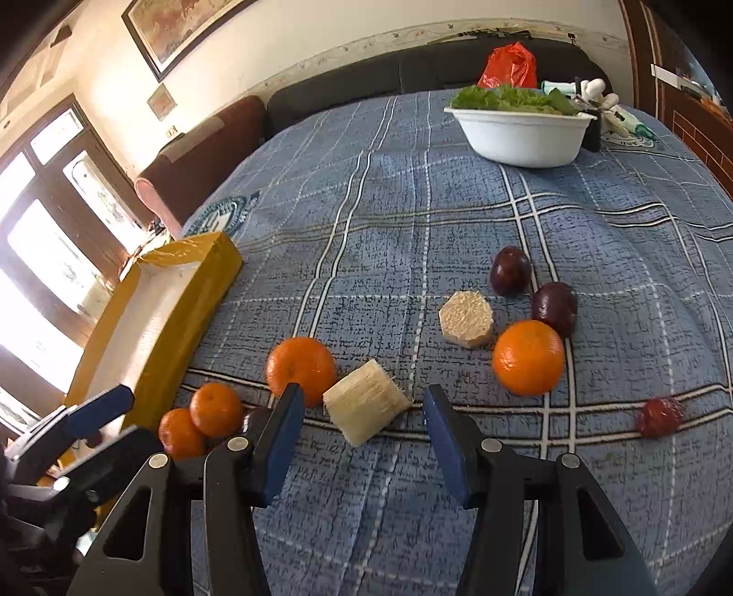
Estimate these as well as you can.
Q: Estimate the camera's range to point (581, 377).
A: roughly 10.8 centimeters
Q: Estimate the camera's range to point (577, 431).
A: roughly 9.5 centimeters
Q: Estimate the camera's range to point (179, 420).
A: roughly 14.4 centimeters
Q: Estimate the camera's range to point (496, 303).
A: roughly 15.0 centimeters
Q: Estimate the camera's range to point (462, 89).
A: roughly 18.4 centimeters
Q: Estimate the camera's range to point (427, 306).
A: roughly 16.7 centimeters
